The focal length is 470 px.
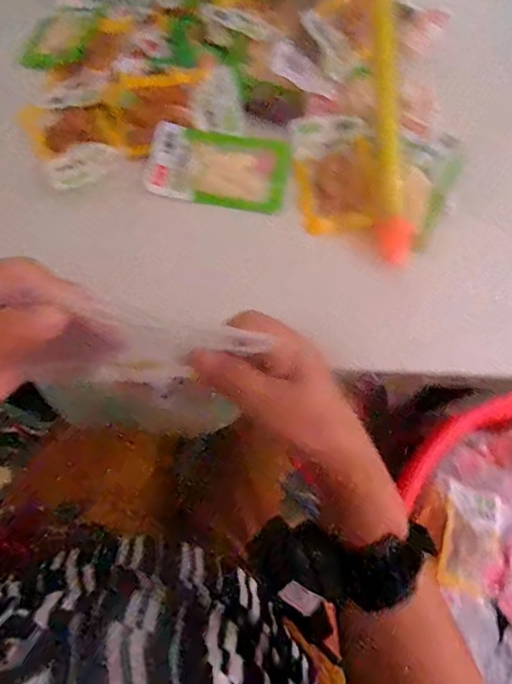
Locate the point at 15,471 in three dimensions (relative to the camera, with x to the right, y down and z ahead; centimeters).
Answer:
(-13.4, 7.0, 28.4)

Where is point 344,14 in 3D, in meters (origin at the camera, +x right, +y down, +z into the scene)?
(0.101, -0.375, 0.492)

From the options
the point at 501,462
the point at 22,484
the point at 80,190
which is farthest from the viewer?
the point at 501,462

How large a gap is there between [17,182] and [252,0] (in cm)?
32.6

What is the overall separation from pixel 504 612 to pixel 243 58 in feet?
2.659

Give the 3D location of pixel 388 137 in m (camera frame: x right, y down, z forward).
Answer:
(0.137, -0.212, 0.458)

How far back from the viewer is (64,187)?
1.545ft

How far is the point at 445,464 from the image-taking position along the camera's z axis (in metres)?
0.768

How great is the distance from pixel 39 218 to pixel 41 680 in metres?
0.386

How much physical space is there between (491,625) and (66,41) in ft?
3.136

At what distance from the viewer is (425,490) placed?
2.481 feet

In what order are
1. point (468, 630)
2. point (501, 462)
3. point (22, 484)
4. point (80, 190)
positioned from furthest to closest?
1. point (501, 462)
2. point (468, 630)
3. point (80, 190)
4. point (22, 484)

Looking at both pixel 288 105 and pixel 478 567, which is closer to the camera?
pixel 288 105

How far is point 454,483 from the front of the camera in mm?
755

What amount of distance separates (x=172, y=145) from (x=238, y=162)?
0.232ft

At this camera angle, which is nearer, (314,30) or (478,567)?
(314,30)

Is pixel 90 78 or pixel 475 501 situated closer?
pixel 90 78

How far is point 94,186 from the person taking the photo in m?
0.477

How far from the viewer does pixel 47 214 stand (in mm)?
478

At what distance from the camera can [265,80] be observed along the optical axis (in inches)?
19.02

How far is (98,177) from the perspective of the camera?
1.564ft

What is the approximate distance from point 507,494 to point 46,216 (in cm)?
75.8

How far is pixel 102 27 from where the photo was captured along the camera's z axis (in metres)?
0.550
